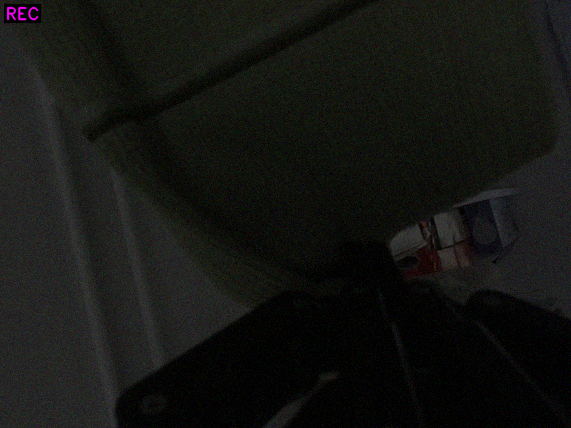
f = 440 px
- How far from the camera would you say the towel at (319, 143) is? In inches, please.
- 5 in
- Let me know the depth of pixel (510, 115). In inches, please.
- 5 in
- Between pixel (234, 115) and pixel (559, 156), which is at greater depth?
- pixel (559, 156)
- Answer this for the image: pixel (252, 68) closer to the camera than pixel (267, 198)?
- yes
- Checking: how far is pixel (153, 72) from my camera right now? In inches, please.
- 5 in
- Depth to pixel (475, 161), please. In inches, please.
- 5 in
